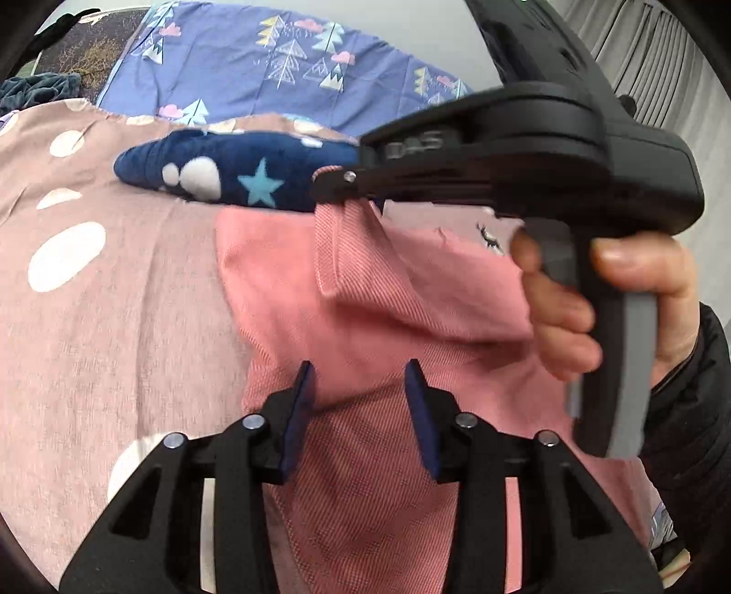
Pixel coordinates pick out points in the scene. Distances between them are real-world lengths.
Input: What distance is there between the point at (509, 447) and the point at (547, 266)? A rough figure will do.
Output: 7cm
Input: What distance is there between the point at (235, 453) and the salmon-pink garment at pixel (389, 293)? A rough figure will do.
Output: 9cm
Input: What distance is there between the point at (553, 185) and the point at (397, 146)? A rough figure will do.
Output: 5cm
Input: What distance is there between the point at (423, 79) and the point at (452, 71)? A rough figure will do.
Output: 31cm
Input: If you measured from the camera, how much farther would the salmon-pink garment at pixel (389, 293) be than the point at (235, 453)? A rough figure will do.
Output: 7cm
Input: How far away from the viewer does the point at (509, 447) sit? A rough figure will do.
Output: 7cm
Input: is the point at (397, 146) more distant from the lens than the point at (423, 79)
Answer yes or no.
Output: no
